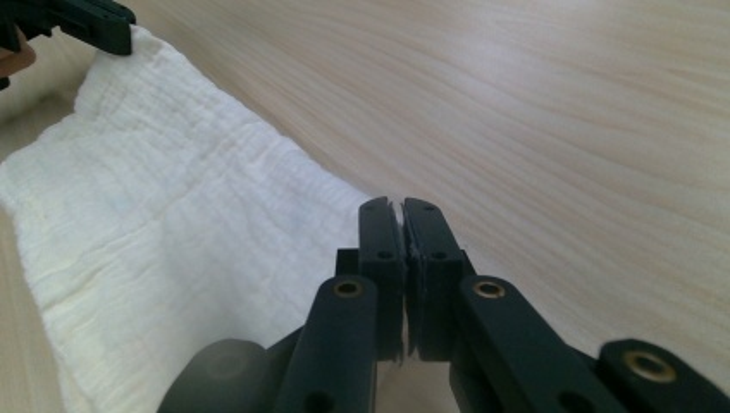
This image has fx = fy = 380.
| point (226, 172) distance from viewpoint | 7.4 inches |
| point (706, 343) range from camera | 4.6 inches |
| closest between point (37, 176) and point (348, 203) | Point (348, 203) |
